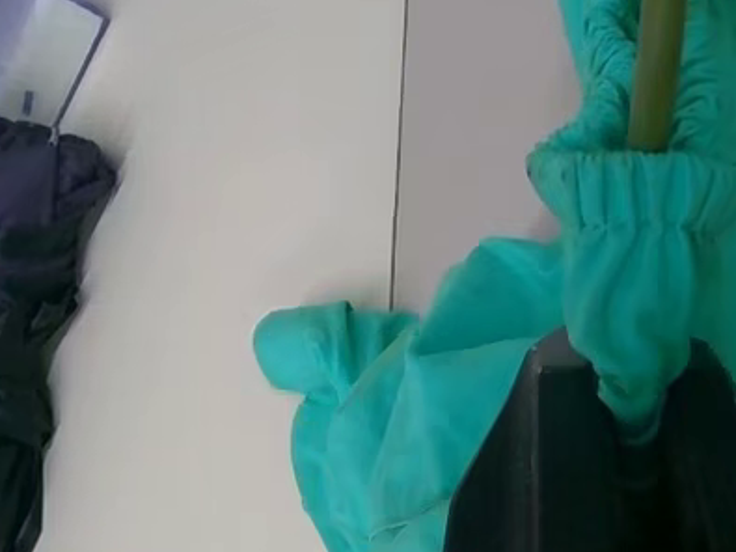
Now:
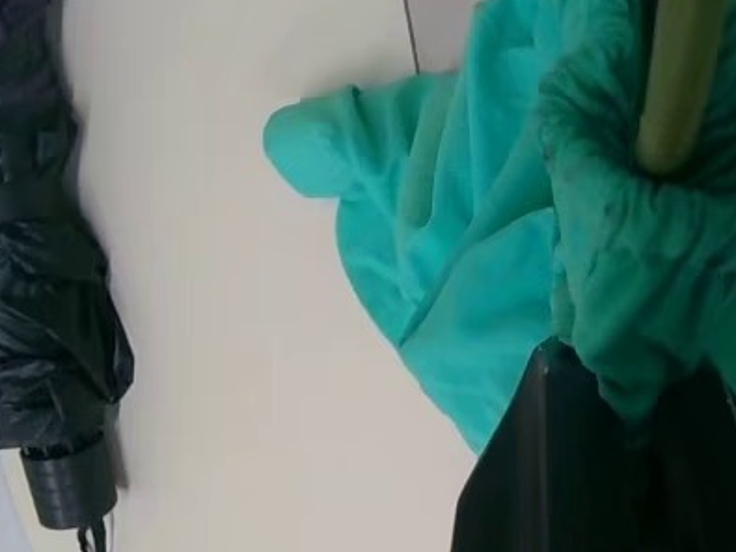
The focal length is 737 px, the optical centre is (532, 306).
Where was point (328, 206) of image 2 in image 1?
[294, 400]
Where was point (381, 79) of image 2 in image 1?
[371, 303]
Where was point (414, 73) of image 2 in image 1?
[392, 305]
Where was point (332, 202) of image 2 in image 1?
[298, 397]
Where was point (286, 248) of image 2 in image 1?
[238, 438]
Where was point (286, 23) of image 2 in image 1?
[294, 252]
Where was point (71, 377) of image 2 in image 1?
out of view
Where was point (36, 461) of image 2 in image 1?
out of view
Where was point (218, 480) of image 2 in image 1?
out of view
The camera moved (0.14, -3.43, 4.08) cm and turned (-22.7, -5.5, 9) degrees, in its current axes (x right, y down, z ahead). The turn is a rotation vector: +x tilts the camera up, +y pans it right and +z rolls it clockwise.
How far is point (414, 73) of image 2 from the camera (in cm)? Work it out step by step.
Same point in image 1: (392, 305)
Lens distortion: small
Corrected for the turn = (392, 305) rotated by (22.7, 5.5, -9) degrees = (434, 19)
Shift in y = 19 - 73 = -54 px
Pixels from centre = 19 - 306 = -287 px
Depth = (focal length * move down - pixels from centre * move ahead) / shift = (737 * (-3.43) - (-287) * 4.08) / (-54) = (-2527.91 - (-1170.96)) / (-54) = -1356.95 / (-54) = 25.1 cm
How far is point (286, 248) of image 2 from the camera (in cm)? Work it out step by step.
Same point in image 1: (238, 438)
Lens distortion: small
Corrected for the turn = (238, 438) rotated by (22.7, 5.5, -9) degrees = (319, 182)
Shift in y = 182 - 248 = -66 px
Pixels from centre = 182 - 306 = -124 px
Depth = (focal length * move down - pixels from centre * move ahead) / shift = (737 * (-3.43) - (-124) * 4.08) / (-66) = (-2527.91 - (-505.92)) / (-66) = -2021.99 / (-66) = 30.6 cm
